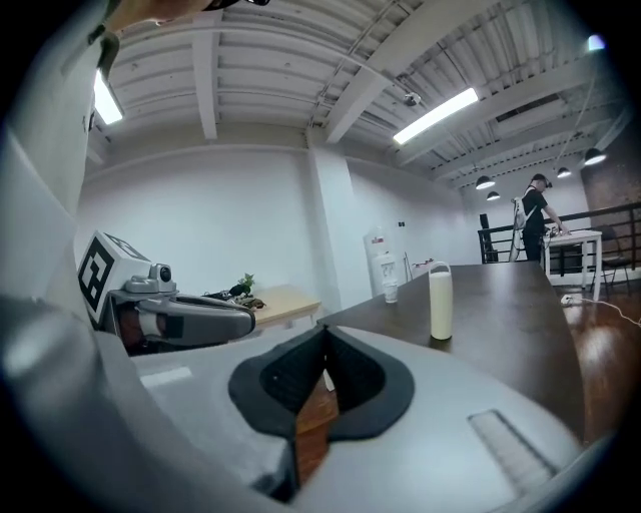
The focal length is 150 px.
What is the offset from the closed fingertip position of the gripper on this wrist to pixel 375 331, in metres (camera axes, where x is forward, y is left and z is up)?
(0.359, -0.176, -0.205)

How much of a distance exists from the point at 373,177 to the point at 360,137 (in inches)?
30.15

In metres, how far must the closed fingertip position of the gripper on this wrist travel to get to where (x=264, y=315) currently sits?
0.768

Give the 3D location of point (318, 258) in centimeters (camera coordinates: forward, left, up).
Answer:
(199.8, 7.9, -4.3)

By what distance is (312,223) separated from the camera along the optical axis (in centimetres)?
199.6

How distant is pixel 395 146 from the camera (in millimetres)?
2548

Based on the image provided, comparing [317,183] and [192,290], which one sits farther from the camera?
[317,183]

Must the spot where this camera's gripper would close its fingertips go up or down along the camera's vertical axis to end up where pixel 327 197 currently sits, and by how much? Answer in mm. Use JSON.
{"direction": "up", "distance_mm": 767}

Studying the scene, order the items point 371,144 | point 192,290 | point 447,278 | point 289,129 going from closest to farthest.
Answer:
point 447,278, point 192,290, point 289,129, point 371,144

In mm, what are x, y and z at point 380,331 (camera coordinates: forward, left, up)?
(457, -184, -255)

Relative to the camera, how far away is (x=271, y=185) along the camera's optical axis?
1.787m

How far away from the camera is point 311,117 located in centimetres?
168.4

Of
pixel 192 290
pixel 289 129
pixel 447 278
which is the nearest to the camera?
pixel 447 278

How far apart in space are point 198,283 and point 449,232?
5.608m

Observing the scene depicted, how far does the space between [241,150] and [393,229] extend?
2.726 meters

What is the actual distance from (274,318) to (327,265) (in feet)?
4.226

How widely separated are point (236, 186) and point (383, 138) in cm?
261.9

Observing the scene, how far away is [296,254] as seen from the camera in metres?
1.875

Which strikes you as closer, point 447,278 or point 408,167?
point 447,278

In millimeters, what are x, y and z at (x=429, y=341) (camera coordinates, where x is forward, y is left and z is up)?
(332, -284, -236)

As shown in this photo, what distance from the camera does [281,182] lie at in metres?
1.844

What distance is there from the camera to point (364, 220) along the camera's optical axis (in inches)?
92.83

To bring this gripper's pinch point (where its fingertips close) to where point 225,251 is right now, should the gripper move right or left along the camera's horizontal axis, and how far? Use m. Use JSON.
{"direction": "left", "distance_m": 1.109}

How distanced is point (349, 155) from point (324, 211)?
4.095ft

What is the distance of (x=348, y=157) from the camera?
2238 millimetres

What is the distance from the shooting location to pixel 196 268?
4.502 ft
